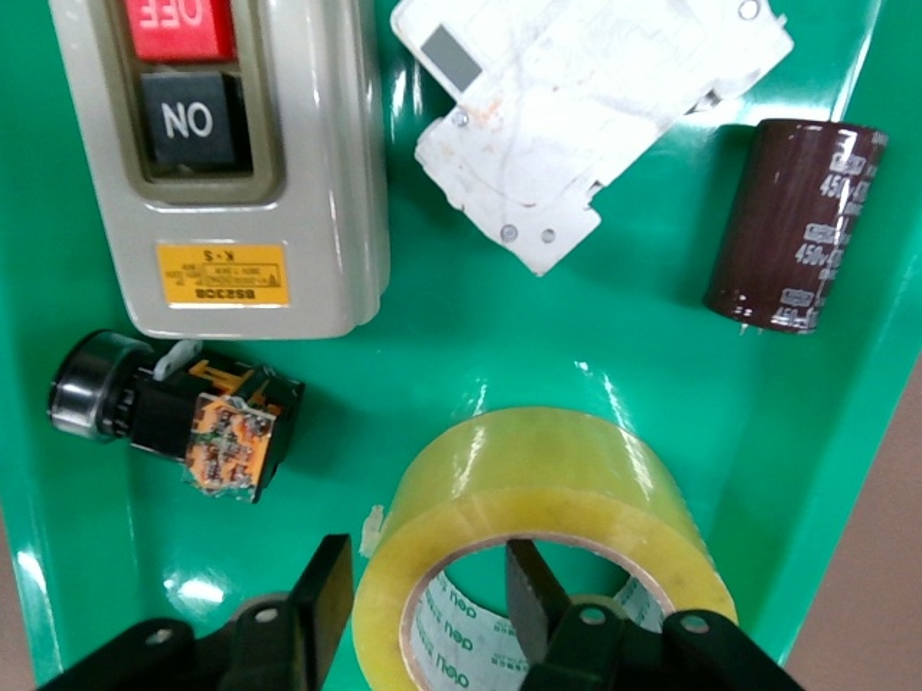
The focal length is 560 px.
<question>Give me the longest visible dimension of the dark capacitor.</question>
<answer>5.1 cm</answer>
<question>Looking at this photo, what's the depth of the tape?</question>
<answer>14.2 cm</answer>
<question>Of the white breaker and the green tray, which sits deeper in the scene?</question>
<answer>the green tray</answer>
